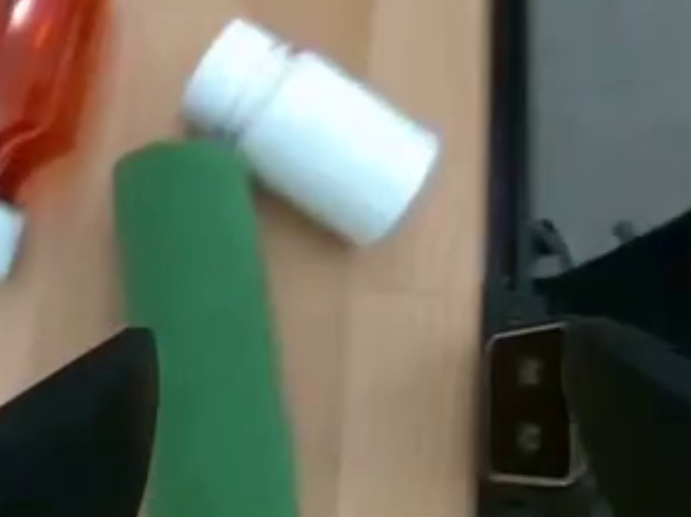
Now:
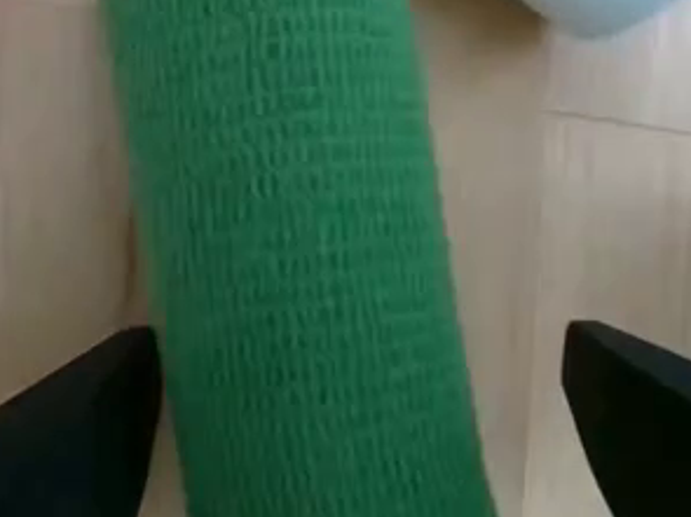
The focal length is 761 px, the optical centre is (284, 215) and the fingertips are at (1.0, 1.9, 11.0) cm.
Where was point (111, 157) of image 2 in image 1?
[114, 300]
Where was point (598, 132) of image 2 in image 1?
[381, 298]
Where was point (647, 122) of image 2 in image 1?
[414, 291]
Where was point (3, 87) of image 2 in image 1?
[64, 265]
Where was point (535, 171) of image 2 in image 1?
[346, 322]
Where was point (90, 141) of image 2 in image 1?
[104, 291]
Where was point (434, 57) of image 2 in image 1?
[288, 257]
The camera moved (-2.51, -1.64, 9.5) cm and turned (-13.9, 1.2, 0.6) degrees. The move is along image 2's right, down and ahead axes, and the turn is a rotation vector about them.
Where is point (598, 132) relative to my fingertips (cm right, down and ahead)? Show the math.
In image 1: (381, 298)
Lens distortion: small
Corrected for the turn = (381, 298) rotated by (13.9, -1.2, -0.6) degrees = (365, 112)
Parallax in x = 365 - 598 = -233 px
Pixels from centre = 365 - 284 = 81 px
Depth = (focal length * move right - pixels from centre * move ahead) / parallax = (761 * (-2.51) - 81 * 9.5) / (-233) = (-1910.11 - 769.5) / (-233) = -2679.61 / (-233) = 11.5 cm
Right of the camera = (x - centre x) * depth / focal length = (598 - 284) * 11.5 / 761 = 4.7 cm
Down from the camera = (y - centre y) * depth / focal length = (132 - 215) * 11.5 / 761 = -1.3 cm
Offset = (right, down, depth) - fingertips = (4.7, -1.3, 11.5) - (1.0, 1.9, 11.0) = (3.7, -3.2, 0.5) cm
Between the fingers? no
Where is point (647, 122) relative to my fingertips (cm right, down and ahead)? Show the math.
In image 1: (414, 291)
Lens distortion: small
Corrected for the turn = (414, 291) rotated by (13.9, -1.2, -0.6) degrees = (398, 104)
Parallax in x = 398 - 647 = -249 px
Pixels from centre = 398 - 284 = 114 px
Depth = (focal length * move right - pixels from centre * move ahead) / parallax = (761 * (-2.51) - 114 * 9.5) / (-249) = (-1910.11 - 1083) / (-249) = -2993.11 / (-249) = 12.0 cm
Right of the camera = (x - centre x) * depth / focal length = (647 - 284) * 12.0 / 761 = 5.7 cm
Down from the camera = (y - centre y) * depth / focal length = (122 - 215) * 12.0 / 761 = -1.5 cm
Offset = (right, down, depth) - fingertips = (5.7, -1.5, 12.0) - (1.0, 1.9, 11.0) = (4.7, -3.4, 1.0) cm
Between the fingers? no
